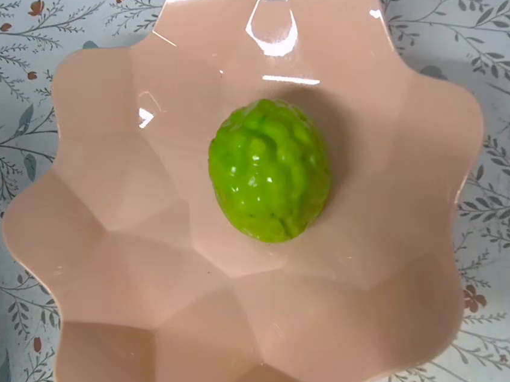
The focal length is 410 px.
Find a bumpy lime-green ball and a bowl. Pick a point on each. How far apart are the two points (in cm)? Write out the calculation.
Bumpy lime-green ball: pixel (269, 151), depth ≈ 20.0 cm
Bowl: pixel (224, 331), depth ≈ 23.6 cm
Offset across the image ≈ 9.6 cm
Depth offset = 23.6 - 20.0 = 3.6 cm
Distance = sqrt(offset across the image^2 + depth offset^2) = sqrt(9.6^2 + 3.6^2) = 10.3 cm
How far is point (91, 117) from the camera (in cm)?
25.9
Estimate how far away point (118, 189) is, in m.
0.267
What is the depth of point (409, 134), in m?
0.219
